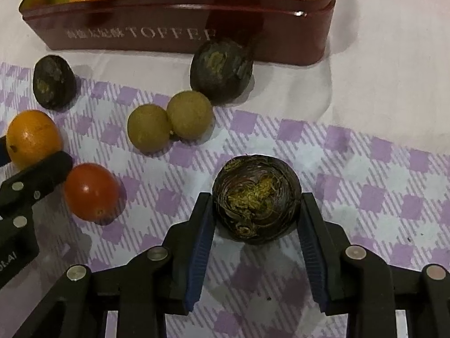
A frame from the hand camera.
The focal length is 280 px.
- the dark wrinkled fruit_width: 36 mm.
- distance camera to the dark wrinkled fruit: 105 mm.
